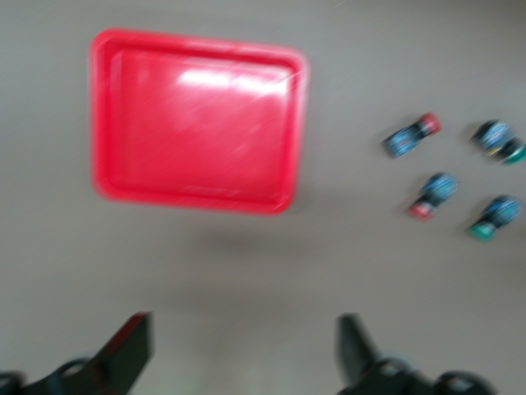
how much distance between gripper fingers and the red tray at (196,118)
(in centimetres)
42.8 cm

